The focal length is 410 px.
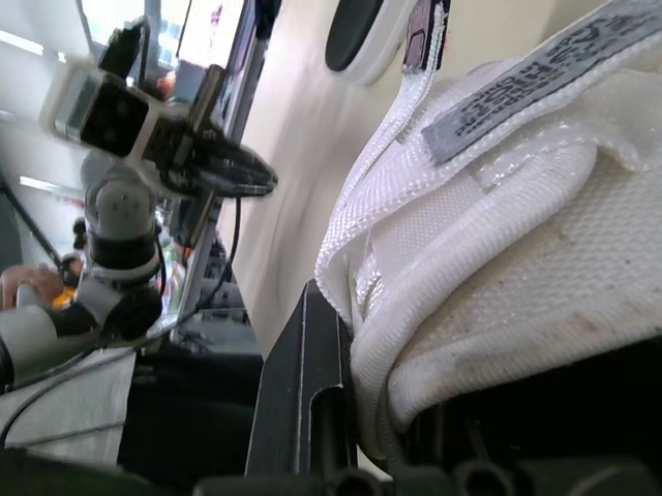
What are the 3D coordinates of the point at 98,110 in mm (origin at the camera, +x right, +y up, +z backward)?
(-136, 81, -233)

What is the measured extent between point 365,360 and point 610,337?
32 mm

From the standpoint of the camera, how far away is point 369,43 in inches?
10.63

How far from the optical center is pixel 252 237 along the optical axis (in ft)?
1.346

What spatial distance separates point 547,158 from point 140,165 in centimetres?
25.7

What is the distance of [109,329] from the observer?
393mm

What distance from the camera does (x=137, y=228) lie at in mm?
369

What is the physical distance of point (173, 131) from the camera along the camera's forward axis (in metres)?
0.258

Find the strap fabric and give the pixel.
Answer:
(498, 259)

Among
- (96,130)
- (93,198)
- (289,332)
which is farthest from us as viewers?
(93,198)

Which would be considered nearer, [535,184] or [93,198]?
[535,184]

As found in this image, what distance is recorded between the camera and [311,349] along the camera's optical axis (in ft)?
0.216

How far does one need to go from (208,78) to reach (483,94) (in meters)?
0.242

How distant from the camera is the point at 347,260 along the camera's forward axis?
0.073 metres

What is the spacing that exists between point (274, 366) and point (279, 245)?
0.296 meters

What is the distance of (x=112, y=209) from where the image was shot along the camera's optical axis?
347mm

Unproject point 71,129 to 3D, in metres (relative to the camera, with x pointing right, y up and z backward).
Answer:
(-0.150, 0.068, -0.231)

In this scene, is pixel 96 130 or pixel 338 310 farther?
pixel 96 130
